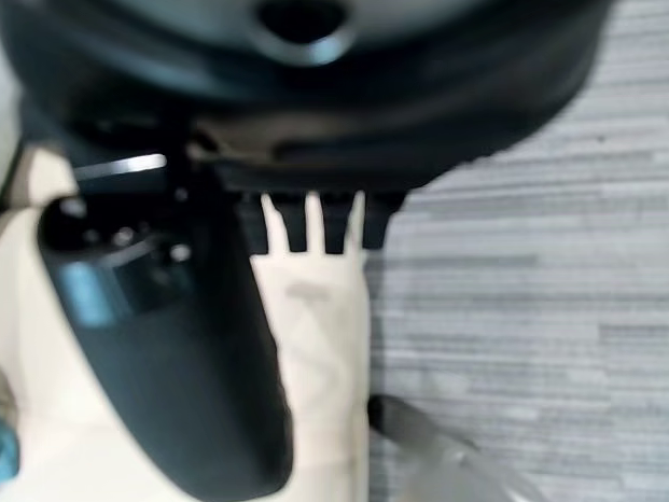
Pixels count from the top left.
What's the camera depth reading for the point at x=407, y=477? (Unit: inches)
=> 21.9 inches
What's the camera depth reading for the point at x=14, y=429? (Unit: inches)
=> 11.2 inches
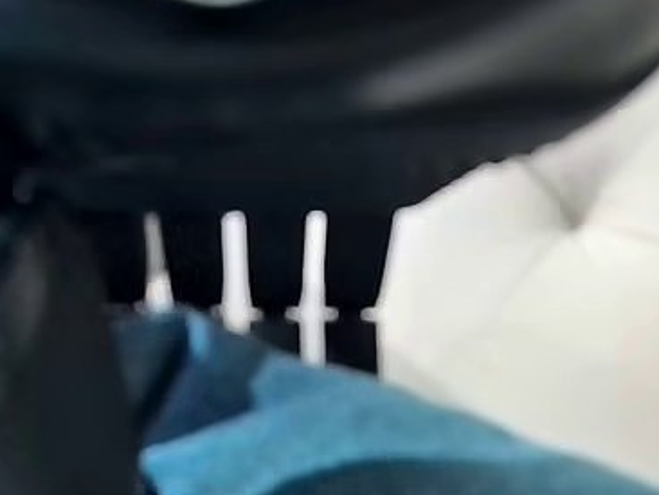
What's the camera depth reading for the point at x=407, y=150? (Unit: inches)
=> 2.6 inches
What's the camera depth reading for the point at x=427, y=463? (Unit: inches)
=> 3.6 inches
